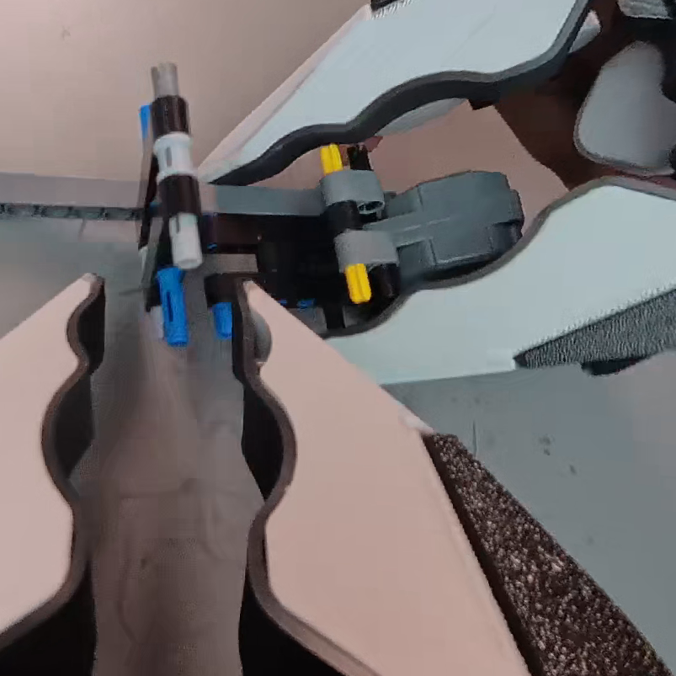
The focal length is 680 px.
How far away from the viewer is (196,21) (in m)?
0.21

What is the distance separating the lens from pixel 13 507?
0.07 meters

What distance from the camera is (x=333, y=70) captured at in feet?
0.55

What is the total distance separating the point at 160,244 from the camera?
13.3 cm

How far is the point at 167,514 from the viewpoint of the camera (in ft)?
0.53

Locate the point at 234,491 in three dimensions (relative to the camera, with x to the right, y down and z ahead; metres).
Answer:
(-0.030, 0.040, 0.174)

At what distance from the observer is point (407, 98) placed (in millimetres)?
170

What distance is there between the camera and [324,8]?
0.25 metres

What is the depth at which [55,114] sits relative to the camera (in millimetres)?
172

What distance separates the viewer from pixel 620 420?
11.28 inches
